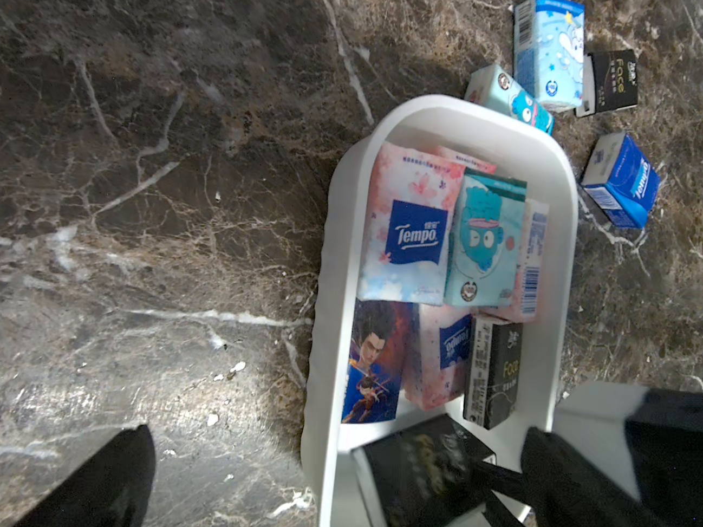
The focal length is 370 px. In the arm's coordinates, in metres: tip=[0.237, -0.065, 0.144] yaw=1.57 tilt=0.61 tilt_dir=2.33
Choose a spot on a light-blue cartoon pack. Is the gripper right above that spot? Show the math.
Light-blue cartoon pack: pixel (490, 203)
Where the gripper would land: (243, 323)
Offset right in the image ≈ 0.123 m
Offset up in the image ≈ 0.063 m
Image right, in the arm's axes = (cos(yaw), sin(yaw)) = (cos(1.57), sin(1.57)) = (0.001, 1.000)
Image up, in the arm's axes = (-sin(yaw), cos(yaw)) = (-1.000, 0.001)
Move = offset right × image right + offset up × image up = 0.123 × (0.001, 1.000) + 0.063 × (-1.000, 0.001) = (-0.063, 0.123) m
Target = tip + move = (0.237, -0.065) + (-0.063, 0.123) = (0.174, 0.058) m
Distance to move = √((-0.063)² + 0.123²) = 0.138 m
Lined up (within 0.02 m)? 0.138 ≥ 0.02, so no
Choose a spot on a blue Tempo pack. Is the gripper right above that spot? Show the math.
Blue Tempo pack: pixel (620, 178)
Where the gripper would land: (243, 323)
Offset right in the image ≈ 0.317 m
Offset up in the image ≈ 0.087 m
Image right, in the arm's axes = (cos(yaw), sin(yaw)) = (cos(1.57), sin(1.57)) = (0.001, 1.000)
Image up, in the arm's axes = (-sin(yaw), cos(yaw)) = (-1.000, 0.001)
Move = offset right × image right + offset up × image up = 0.317 × (0.001, 1.000) + 0.087 × (-1.000, 0.001) = (-0.087, 0.317) m
Target = tip + move = (0.237, -0.065) + (-0.087, 0.317) = (0.150, 0.252) m
Distance to move = √((-0.087)² + 0.317²) = 0.329 m
Lined up (within 0.02 m)? 0.329 ≥ 0.02, so no
